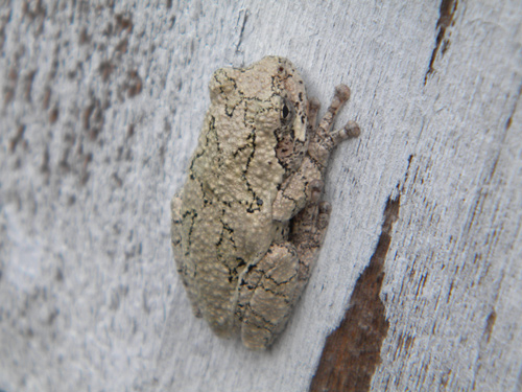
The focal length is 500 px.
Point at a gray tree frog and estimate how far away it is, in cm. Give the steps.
Position in the image: (255, 199)
Endpoints: (232, 335), (278, 59)
Size in the image = sqrt((278 - 232)**2 + (335 - 59)**2) = 280 px
Actual size ~ 4.1 cm
Depth = focal length * actual size / size in the image = 500 * 4.1 / 280 = 7.3 cm
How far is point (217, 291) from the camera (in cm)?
7.5
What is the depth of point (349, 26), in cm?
6.8
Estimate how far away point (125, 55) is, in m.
0.089
